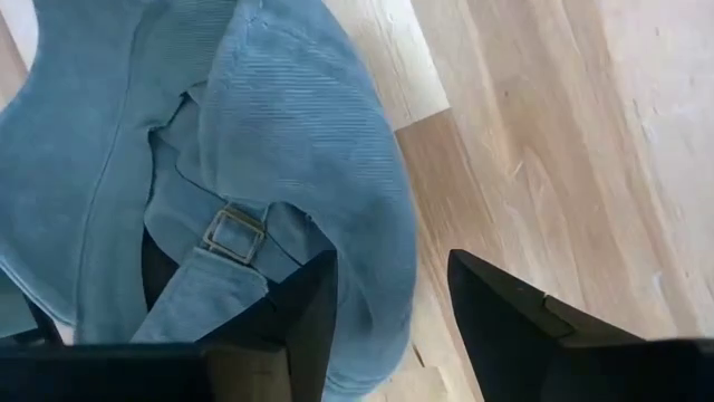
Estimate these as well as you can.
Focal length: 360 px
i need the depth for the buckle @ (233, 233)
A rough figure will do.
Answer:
Around 154 mm.
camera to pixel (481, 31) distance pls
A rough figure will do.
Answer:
Around 124 mm.
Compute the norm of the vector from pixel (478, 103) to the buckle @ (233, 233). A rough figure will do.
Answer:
Around 111 mm.
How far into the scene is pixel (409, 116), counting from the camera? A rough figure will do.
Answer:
Around 139 mm.
